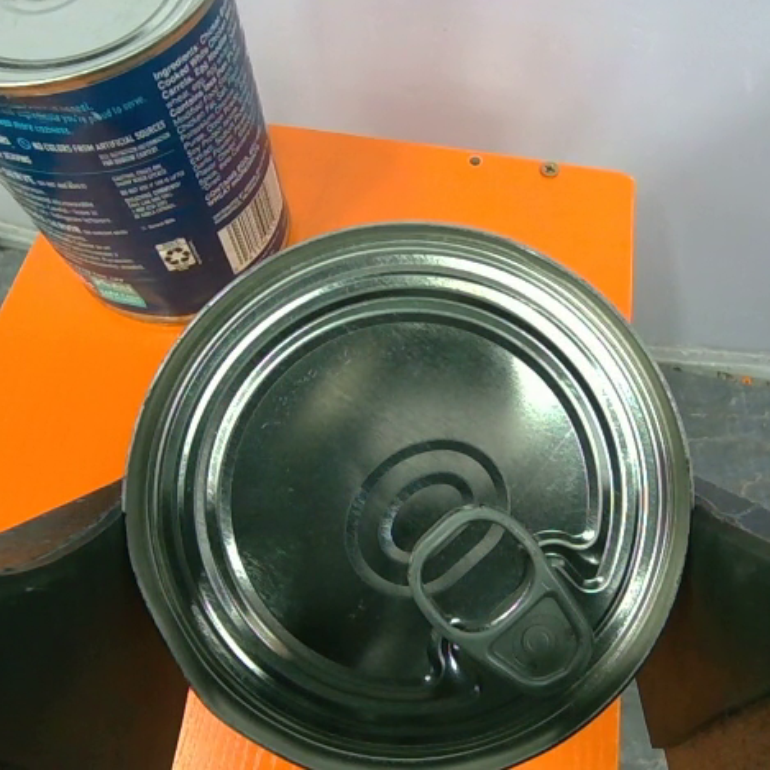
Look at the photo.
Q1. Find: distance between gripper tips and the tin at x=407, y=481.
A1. Around 5.1 cm.

